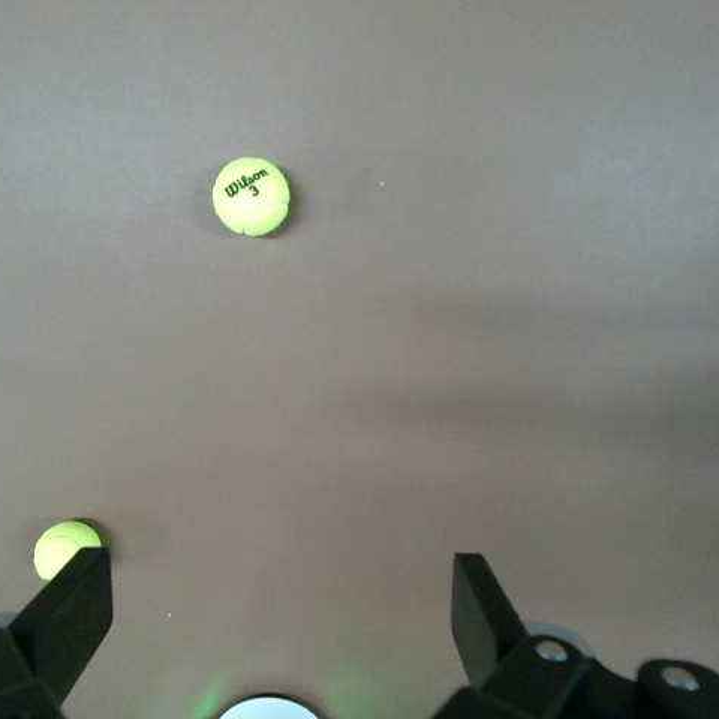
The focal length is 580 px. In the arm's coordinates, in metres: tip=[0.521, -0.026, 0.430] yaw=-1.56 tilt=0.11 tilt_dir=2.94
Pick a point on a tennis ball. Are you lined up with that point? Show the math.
Tennis ball: pixel (249, 195)
Where the gripper would land: (318, 343)
Gap right in the picture ≈ -0.056 m
Gap up in the picture ≈ 0.142 m
Picture right, in the arm's axes = (cos(yaw), sin(yaw)) = (cos(-1.56), sin(-1.56)) = (0.011, -1.000)
Picture up, in the arm's axes = (-sin(yaw), cos(yaw)) = (1.000, 0.011)
Move = gap right · picture right + gap up · picture up = -0.056 · (0.011, -1.000) + 0.142 · (1.000, 0.011) = (0.141, 0.058) m
Goal = tip + move = (0.521, -0.026) + (0.141, 0.058) = (0.662, 0.032) m
Length of the move = √(0.141² + 0.058²) = 0.152 m
Lined up (within 0.02 m)? 0.152 ≥ 0.02, so no
